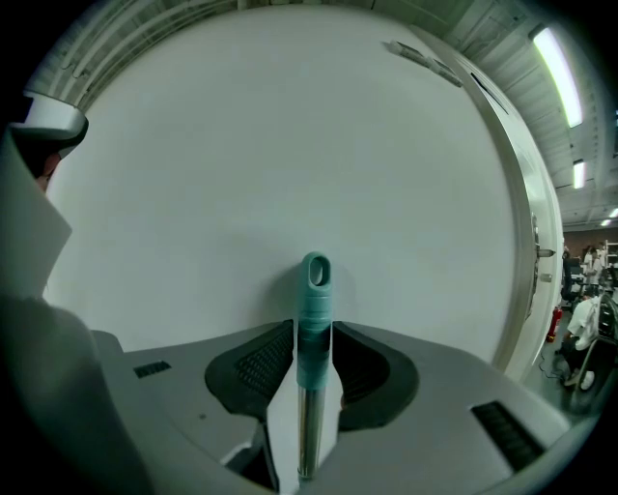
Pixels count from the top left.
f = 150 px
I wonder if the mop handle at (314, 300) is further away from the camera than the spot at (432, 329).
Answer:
Nope
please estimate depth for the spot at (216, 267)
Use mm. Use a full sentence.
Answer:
Along the camera's viewing axis, the spot at (216, 267) is 110 mm out.
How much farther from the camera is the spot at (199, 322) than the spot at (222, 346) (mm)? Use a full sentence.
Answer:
Taking the spot at (222, 346) as the reference, the spot at (199, 322) is farther away by 49 mm.
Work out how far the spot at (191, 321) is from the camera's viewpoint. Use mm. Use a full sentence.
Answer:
The range from the camera to the spot at (191, 321) is 106 mm.
